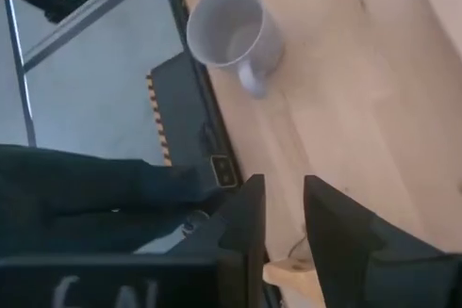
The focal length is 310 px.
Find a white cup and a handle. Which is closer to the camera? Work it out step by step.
White cup: at (234, 34), depth ≈ 44.4 cm
Handle: at (255, 85), depth ≈ 34.9 cm
Compare the depths: 34.9 < 44.4
Closer: handle
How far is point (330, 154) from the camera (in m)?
0.387
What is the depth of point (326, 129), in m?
0.393
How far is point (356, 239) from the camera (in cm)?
6.2
